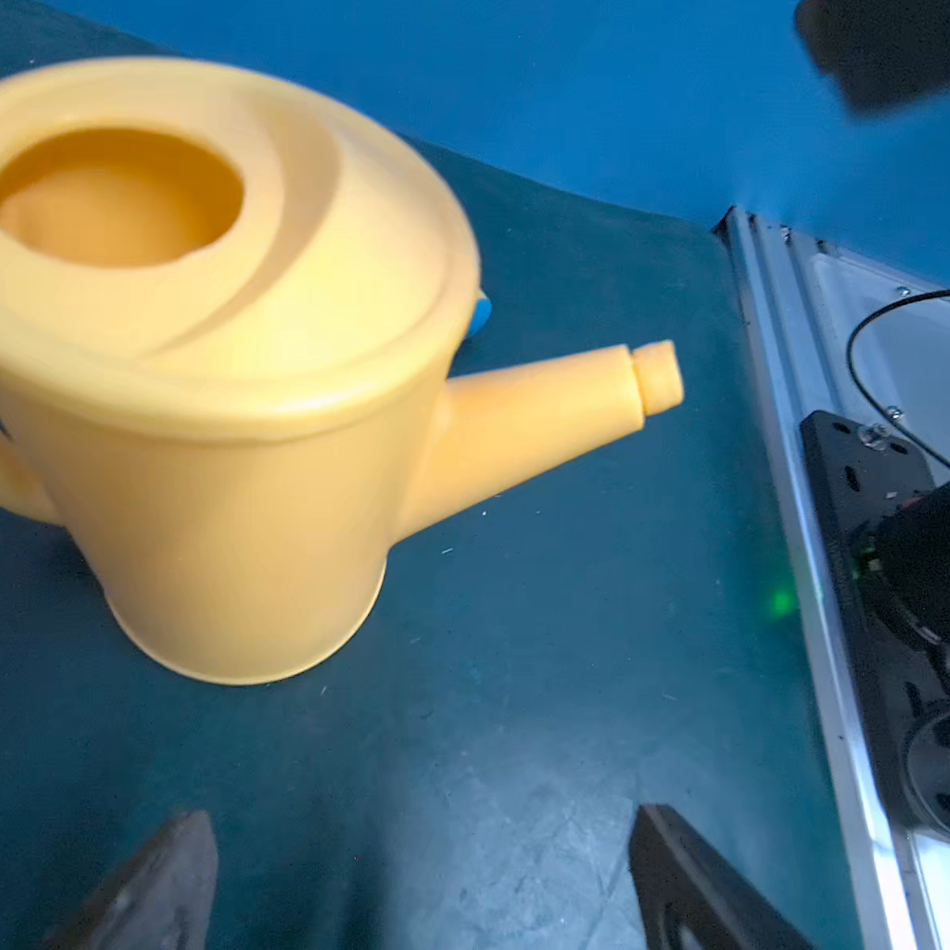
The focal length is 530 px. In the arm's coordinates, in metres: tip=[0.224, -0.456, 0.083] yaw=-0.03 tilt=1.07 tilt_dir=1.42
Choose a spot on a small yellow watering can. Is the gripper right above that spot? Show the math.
Small yellow watering can: pixel (200, 410)
Spot straight below the gripper: (374, 833)
Error right in the image ≈ -0.040 m
Error up in the image ≈ 0.038 m
Image right, in the arm's axes = (cos(yaw), sin(yaw)) = (cos(-0.03), sin(-0.03)) = (1.000, -0.030)
Image up, in the arm's axes = (-sin(yaw), cos(yaw)) = (0.030, 1.000)
Move = error right × image right + error up × image up = -0.040 × (1.000, -0.030) + 0.038 × (0.030, 1.000) = (-0.039, 0.039) m
Target = tip + move = (0.224, -0.456) + (-0.039, 0.039) = (0.185, -0.417) m
Length of the move = √((-0.039)² + 0.039²) = 0.055 m
Lined up (within 0.02 m)? 0.055 ≥ 0.02, so no
